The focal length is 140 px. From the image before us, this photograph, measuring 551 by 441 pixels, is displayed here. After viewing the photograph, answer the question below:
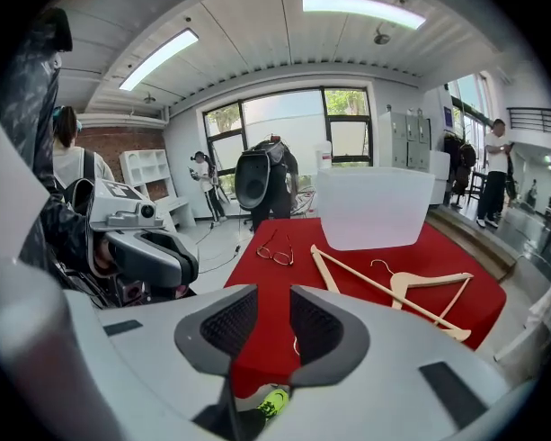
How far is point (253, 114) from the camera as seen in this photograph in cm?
248.5

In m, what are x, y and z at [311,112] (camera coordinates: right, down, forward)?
(0.753, -2.228, 2.321)

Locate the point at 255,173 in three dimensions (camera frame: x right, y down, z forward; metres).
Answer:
(-0.167, -0.402, 1.114)

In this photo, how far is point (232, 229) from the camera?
267.9 cm

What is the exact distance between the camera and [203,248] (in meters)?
2.100

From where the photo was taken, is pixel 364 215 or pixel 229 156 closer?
pixel 364 215

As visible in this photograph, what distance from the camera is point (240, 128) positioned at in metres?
2.626

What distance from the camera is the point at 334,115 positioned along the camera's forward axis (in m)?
2.271

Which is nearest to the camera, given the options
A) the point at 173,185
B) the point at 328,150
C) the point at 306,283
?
the point at 306,283

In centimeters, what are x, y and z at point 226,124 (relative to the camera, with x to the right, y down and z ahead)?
(-112.6, -219.9, 263.2)

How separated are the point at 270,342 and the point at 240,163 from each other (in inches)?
47.40

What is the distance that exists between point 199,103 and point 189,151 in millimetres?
1134

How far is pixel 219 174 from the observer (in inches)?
124.70

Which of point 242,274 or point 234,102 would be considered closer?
point 242,274

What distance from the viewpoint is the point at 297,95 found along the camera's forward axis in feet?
7.257

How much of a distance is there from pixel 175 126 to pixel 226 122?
127.9cm

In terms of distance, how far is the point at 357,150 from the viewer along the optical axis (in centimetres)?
254.1

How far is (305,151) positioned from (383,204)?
9.109 feet

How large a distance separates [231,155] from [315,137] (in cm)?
194.6

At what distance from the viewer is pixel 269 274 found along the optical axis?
15.12 inches

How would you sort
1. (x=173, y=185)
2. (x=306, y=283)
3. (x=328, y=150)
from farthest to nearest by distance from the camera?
(x=173, y=185), (x=328, y=150), (x=306, y=283)

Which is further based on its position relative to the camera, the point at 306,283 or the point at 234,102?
the point at 234,102

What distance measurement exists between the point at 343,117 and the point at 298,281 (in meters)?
3.282
